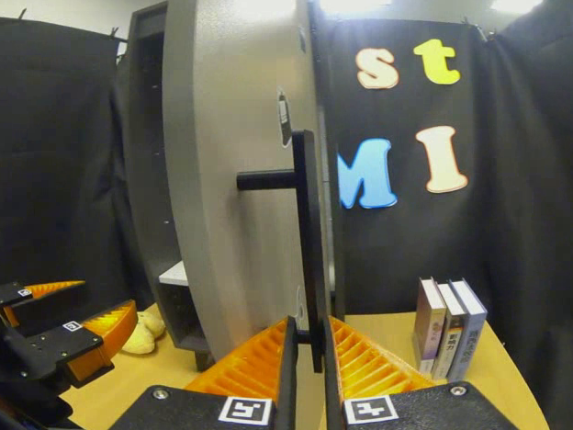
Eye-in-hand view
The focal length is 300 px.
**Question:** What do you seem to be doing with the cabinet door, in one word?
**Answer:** Opening

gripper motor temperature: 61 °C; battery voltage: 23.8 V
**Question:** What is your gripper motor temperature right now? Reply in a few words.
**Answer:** It is 61 °C.

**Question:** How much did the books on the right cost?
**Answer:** I can't tell the price of the books from this photo.

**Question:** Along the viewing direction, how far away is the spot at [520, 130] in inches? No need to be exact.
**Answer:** ~28 inches

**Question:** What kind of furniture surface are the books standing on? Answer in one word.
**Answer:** Table

